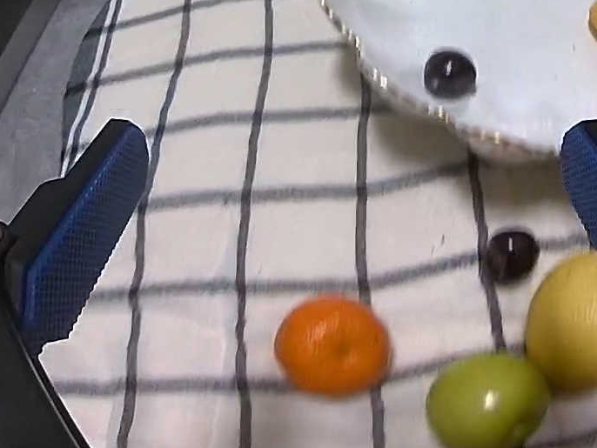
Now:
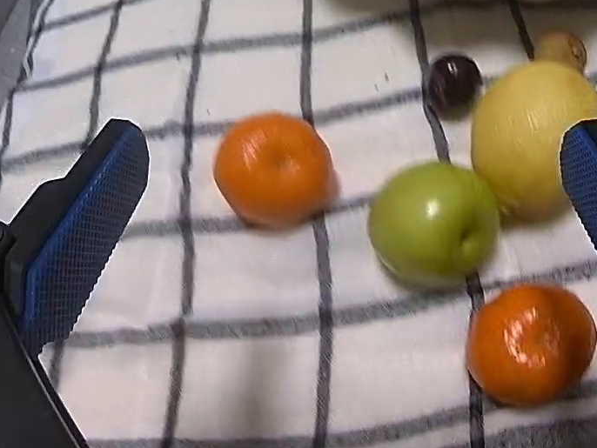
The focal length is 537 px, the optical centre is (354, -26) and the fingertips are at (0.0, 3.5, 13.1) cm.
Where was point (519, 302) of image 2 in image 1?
out of view
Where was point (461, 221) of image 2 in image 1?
[514, 413]
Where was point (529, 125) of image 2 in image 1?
[587, 322]
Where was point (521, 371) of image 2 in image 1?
out of view
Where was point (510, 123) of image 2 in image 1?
[569, 317]
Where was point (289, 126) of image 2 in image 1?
[351, 312]
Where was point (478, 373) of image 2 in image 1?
out of view
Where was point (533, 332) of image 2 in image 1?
out of view
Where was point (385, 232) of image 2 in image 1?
[442, 416]
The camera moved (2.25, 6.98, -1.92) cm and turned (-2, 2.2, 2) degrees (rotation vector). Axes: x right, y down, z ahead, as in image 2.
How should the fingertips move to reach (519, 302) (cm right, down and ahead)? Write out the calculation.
In image 1: out of view, so can't triangulate
Depth ≈ 14.8 cm
Right of the camera ≈ 5.5 cm
Down from the camera ≈ 10.9 cm
From the fingertips = (right, down, depth) − fingertips = (5.5, 10.9, 14.8) − (0.0, 3.5, 13.1) = (5.5, 7.4, 1.7) cm
Between the fingers? no
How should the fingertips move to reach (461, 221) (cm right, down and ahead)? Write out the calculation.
In image 1: (514, 413)
Lens distortion: too large to triangulate
Depth ≈ 16.7 cm
Right of the camera ≈ 3.7 cm
Down from the camera ≈ 8.4 cm
From the fingertips = (right, down, depth) − fingertips = (3.7, 8.4, 16.7) − (0.0, 3.5, 13.1) = (3.7, 4.9, 3.6) cm
Between the fingers? no
